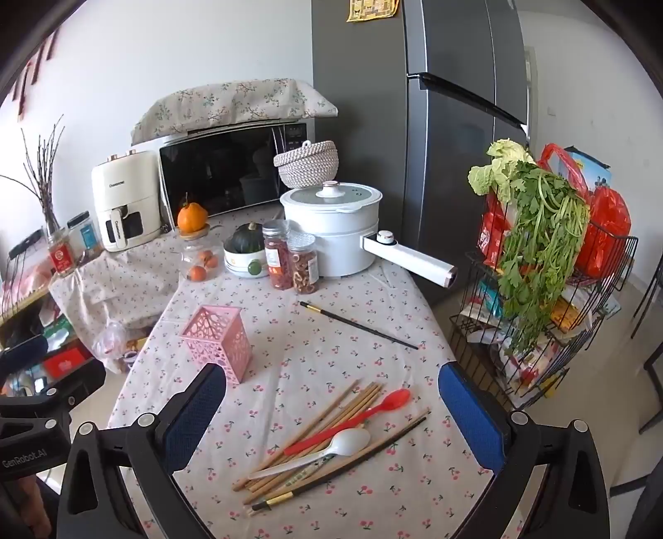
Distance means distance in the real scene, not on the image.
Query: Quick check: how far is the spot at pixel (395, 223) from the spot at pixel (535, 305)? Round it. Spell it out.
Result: fifty-four centimetres
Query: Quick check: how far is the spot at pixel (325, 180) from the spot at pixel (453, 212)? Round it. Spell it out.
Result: forty-four centimetres
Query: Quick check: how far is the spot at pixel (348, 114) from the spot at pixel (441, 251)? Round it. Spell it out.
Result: fifty-eight centimetres
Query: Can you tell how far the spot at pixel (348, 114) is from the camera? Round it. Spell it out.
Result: seventy-four centimetres
